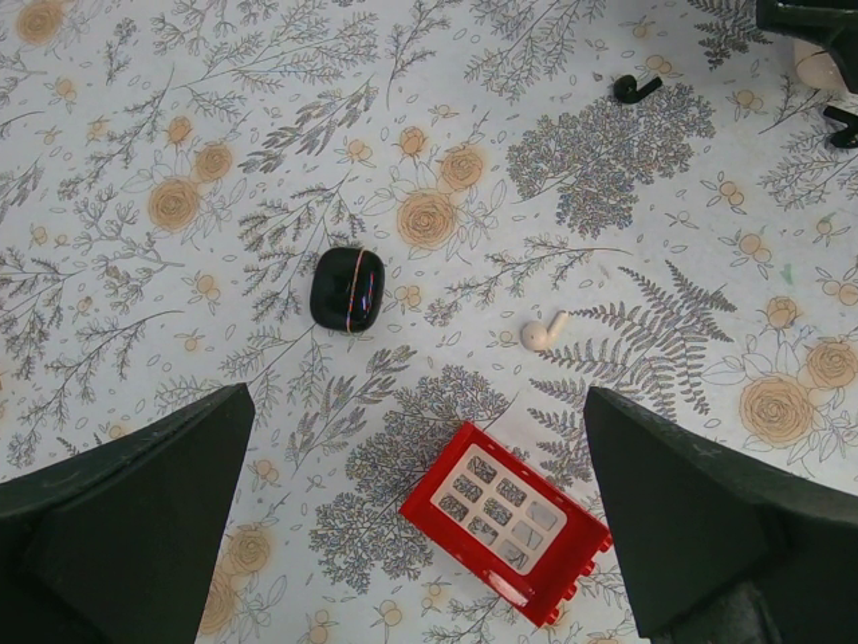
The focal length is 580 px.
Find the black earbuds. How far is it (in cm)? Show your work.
Position in the image: (636, 89)
Edges: (611, 89), (657, 89)
Apparent size = 657 − 611 = 46 px
Real size ≈ 2.9 cm
Depth = focal length × real size / apparent size = 580 × 2.9 / 46 = 36.6 cm
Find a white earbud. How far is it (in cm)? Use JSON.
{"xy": [543, 330], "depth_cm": 34.5}
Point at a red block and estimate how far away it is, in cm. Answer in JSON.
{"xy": [504, 521], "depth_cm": 34.0}
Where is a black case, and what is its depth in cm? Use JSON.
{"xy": [347, 289], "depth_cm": 35.3}
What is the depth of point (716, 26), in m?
0.368
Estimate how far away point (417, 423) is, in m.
0.358
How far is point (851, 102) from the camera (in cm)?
34.7
